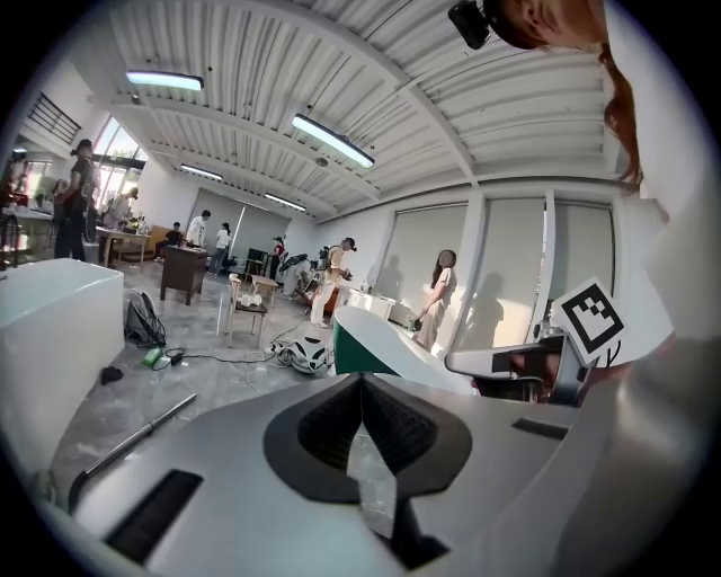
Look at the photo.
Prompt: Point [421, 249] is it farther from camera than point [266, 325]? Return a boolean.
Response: true

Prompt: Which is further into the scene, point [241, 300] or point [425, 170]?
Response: point [425, 170]

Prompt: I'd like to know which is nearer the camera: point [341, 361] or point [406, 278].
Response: point [341, 361]

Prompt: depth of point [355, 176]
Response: approximately 2.89 m

